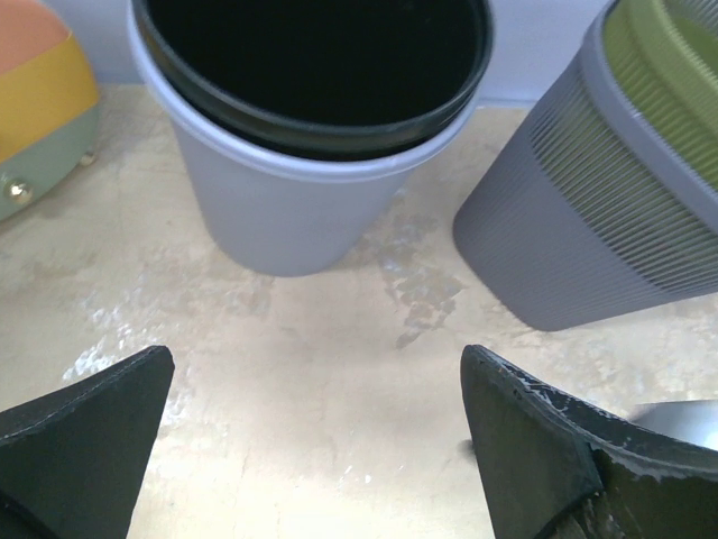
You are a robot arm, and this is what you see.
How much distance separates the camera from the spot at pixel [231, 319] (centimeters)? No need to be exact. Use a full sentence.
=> Relative to the camera, the spot at pixel [231, 319] sits at a depth of 51cm.
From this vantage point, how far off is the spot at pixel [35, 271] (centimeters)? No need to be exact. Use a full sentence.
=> The estimated depth of the spot at pixel [35, 271] from the camera is 48cm.
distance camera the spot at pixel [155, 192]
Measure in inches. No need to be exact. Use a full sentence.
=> The estimated depth of the spot at pixel [155, 192] from the camera is 21in.
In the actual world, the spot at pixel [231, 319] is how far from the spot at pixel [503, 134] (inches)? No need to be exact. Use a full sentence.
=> The vector from the spot at pixel [231, 319] to the spot at pixel [503, 134] has a length of 18in.
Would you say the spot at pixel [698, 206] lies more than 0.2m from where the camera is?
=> yes
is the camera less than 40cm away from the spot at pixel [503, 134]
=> no
